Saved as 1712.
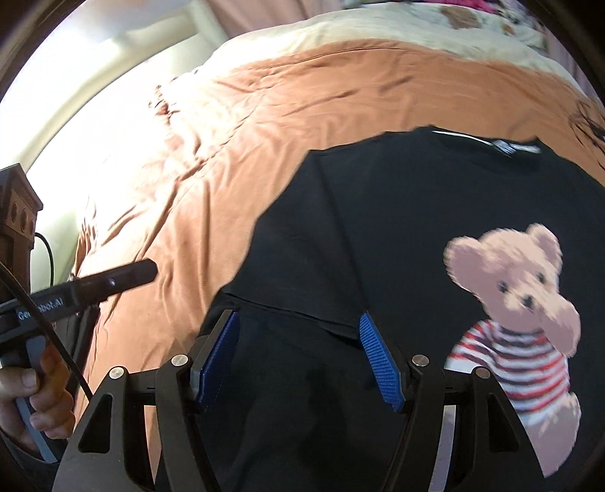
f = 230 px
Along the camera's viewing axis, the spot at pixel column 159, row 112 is sixty-five centimetres out.
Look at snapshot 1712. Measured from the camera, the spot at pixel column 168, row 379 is seven centimetres away.
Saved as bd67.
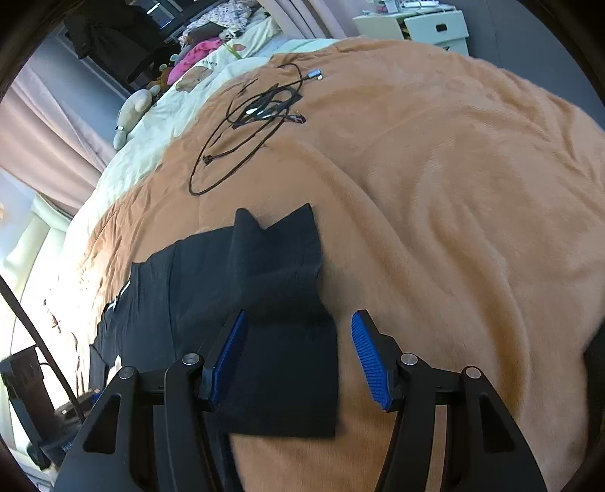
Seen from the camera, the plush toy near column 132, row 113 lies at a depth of ninety centimetres.
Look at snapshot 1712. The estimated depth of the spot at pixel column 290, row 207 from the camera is twenty-seven centimetres.
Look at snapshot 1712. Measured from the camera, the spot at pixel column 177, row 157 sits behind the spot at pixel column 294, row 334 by thirty centimetres.
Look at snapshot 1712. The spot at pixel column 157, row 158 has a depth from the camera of fifty-two centimetres.
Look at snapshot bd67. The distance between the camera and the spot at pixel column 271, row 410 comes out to twelve centimetres.
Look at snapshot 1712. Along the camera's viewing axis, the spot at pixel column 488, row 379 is six centimetres out.
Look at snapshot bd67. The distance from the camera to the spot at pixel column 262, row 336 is fourteen centimetres.
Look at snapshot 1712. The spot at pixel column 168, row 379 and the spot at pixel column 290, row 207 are twenty-three centimetres apart.
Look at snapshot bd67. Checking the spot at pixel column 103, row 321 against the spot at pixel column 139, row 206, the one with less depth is the spot at pixel column 103, row 321.
